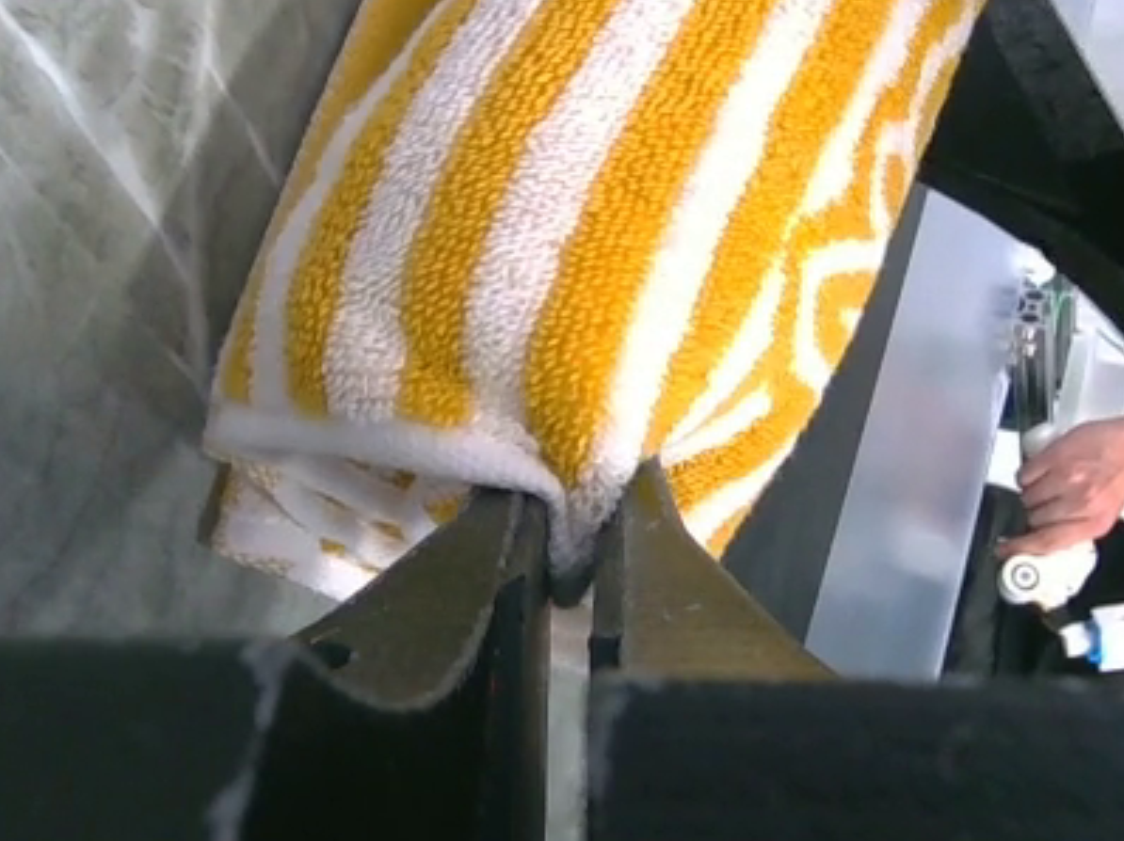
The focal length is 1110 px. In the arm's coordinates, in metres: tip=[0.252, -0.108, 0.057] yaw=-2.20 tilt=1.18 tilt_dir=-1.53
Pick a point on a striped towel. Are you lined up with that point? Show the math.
Striped towel: at (602, 176)
Going straight down, the gripper lands at: (590, 457)
Error right in the picture ~ -0.002 m
Error up in the picture ~ 0.039 m
Picture right, in the arm's axes = (cos(yaw), sin(yaw)) = (cos(-2.20), sin(-2.20)) = (-0.589, -0.808)
Picture up, in the arm's axes = (-sin(yaw), cos(yaw)) = (0.808, -0.589)
Move = error right * picture right + error up * picture up = -0.002 * (-0.589, -0.808) + 0.039 * (0.808, -0.589) = (0.033, -0.021) m
Target = tip + move = (0.252, -0.108) + (0.033, -0.021) = (0.285, -0.129) m
Length of the move = sqrt(0.033**2 + (-0.021)**2) = 0.039 m
Lined up (within 0.02 m)? 0.039 >= 0.02, so no
